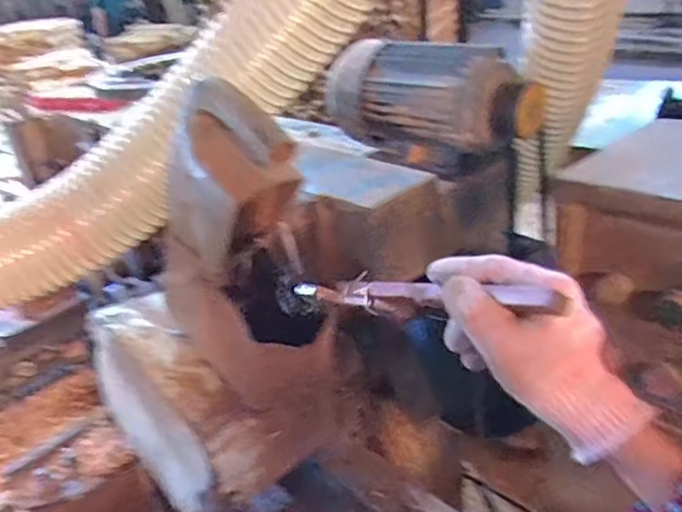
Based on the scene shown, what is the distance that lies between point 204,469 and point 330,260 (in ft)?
1.021

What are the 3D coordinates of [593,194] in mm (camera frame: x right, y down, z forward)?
(236, -58, 537)

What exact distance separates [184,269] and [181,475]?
0.247m

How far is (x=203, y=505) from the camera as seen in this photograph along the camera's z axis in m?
0.677

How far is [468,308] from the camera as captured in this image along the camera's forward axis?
35.9cm

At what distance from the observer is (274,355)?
628mm

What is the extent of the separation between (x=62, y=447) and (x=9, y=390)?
19.2 centimetres

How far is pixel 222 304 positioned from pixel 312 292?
138mm

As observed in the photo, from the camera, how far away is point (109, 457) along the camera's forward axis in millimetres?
856

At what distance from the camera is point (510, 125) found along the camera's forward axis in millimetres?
839

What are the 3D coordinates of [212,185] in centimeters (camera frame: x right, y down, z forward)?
(-13.2, -7.2, 59.9)

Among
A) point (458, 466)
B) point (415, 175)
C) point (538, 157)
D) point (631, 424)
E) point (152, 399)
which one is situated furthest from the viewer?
point (458, 466)

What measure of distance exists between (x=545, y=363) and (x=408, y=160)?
657mm

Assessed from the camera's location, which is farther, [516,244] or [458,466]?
[458,466]

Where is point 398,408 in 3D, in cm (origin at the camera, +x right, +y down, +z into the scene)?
(10.6, 28.1, 107.1)

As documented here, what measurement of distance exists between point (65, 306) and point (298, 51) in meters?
0.667

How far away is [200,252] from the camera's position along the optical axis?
64.7cm

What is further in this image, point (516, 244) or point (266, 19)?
point (516, 244)

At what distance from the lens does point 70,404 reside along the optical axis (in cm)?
100.1

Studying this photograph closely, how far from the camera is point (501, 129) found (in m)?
0.844

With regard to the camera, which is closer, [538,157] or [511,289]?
[511,289]

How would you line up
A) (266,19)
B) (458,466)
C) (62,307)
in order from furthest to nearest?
(458,466) → (62,307) → (266,19)

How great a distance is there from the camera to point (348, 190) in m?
0.788
